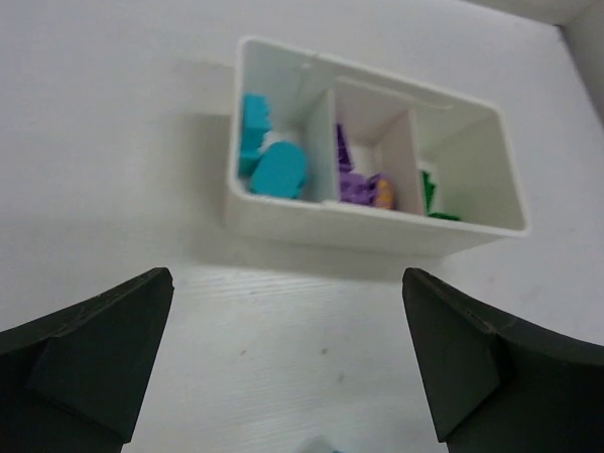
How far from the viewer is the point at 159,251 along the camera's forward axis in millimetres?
316

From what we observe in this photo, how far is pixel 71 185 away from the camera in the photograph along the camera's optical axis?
12.25 inches

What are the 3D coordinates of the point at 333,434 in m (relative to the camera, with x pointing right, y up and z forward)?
(0.025, -0.167, 0.312)

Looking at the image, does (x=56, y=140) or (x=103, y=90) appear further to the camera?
(x=103, y=90)

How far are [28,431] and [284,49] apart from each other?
1.003 feet

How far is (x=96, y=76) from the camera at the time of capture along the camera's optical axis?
0.35 meters

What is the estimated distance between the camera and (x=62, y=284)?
0.931ft

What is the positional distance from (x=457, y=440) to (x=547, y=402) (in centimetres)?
4.6

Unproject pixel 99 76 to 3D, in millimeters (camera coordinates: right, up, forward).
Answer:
(-181, 134, 353)

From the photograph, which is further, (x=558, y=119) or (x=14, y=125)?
(x=558, y=119)

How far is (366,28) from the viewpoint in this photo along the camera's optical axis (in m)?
0.51

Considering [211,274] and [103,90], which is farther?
[103,90]

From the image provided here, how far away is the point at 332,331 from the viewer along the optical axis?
0.34 metres

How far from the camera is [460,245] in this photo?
1.206ft

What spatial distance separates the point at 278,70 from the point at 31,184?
21.4 cm

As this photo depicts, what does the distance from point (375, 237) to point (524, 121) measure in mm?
378

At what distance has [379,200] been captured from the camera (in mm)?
365
